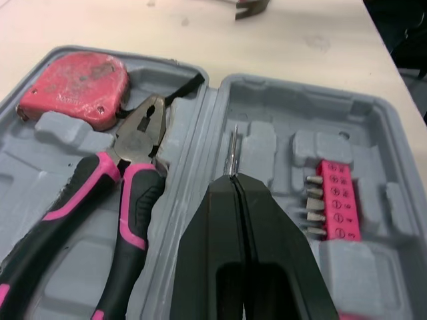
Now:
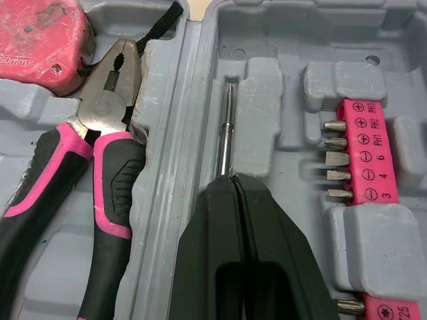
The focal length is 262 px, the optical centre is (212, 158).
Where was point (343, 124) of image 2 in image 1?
[321, 178]
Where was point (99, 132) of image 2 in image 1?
[129, 162]
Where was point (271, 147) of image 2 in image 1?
hidden
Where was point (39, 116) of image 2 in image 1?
[80, 144]
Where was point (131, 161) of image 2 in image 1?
[153, 187]
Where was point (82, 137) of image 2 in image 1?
[115, 164]
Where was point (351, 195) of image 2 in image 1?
[325, 232]
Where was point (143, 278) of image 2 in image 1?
[156, 281]
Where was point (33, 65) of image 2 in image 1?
[83, 104]
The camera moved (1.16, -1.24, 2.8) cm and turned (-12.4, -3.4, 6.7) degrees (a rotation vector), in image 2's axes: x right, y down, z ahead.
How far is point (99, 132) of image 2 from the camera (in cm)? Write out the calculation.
Same point in image 1: (129, 162)
Lens distortion: small
Corrected for the turn = (129, 162) rotated by (12.4, 3.4, -6.7) degrees = (142, 114)
Disparity in x = 142 - 99 = 43 px
Pixels from centre = 142 - 212 = -70 px
Depth = (focal length × move right - pixels from centre × move ahead) / disparity = (262 × 1.16 - (-70) × 2.8) / 43 = (303.92 - (-196)) / 43 = 499.92 / 43 = 11.6 cm
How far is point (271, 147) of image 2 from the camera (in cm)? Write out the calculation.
Same point in image 1: hidden, so can't triangulate
Depth ≈ 10.8 cm
